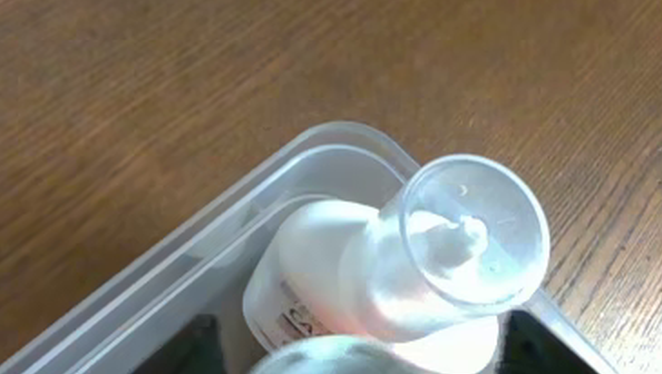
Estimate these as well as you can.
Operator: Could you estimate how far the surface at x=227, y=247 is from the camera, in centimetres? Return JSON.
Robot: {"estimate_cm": 24.4}
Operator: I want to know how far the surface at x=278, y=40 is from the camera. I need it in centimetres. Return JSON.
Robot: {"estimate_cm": 28.1}
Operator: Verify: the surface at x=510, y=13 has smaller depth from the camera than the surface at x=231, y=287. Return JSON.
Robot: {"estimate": false}
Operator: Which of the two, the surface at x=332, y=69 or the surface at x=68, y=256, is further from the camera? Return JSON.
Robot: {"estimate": "surface at x=332, y=69"}
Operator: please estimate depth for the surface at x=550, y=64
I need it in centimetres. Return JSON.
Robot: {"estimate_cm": 31.2}
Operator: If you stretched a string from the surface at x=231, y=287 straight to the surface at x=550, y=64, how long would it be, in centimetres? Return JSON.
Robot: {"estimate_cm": 20.5}
